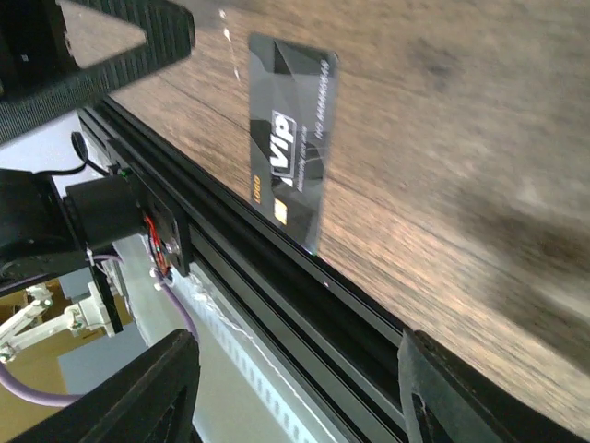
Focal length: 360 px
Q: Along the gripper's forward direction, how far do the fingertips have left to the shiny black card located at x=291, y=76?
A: 78 mm from the fingertips.
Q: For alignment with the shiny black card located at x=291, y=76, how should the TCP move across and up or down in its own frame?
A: You'd move 3 mm left and 64 mm up.
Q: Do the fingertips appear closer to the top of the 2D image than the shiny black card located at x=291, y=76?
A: No.
